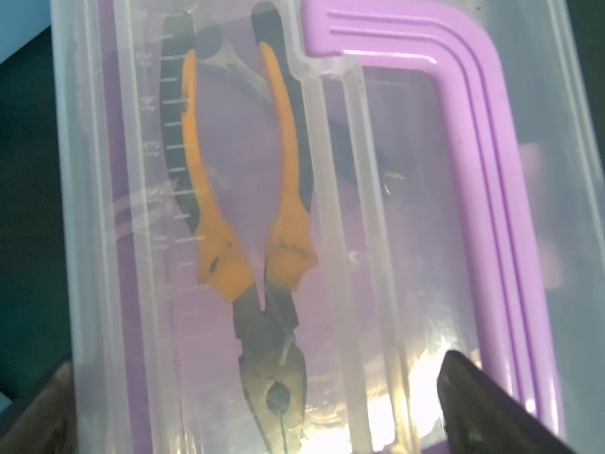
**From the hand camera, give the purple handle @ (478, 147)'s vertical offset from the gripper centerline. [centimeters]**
4.8 cm up

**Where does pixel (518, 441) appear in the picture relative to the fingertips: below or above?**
below

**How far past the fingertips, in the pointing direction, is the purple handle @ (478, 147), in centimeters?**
roughly 3.1 cm

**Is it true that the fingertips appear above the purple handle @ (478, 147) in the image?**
no

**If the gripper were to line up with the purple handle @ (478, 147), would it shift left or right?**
right

